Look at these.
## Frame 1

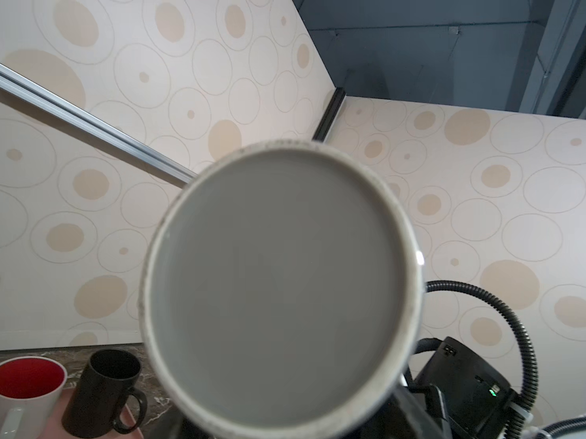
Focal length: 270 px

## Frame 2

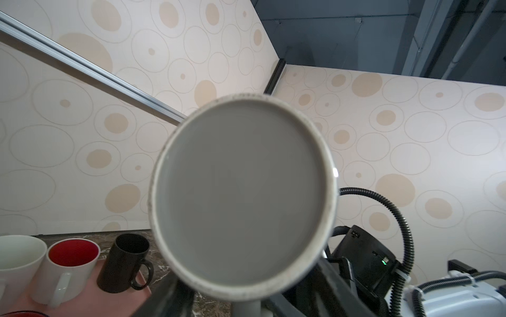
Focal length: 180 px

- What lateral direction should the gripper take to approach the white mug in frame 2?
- left
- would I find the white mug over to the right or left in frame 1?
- left
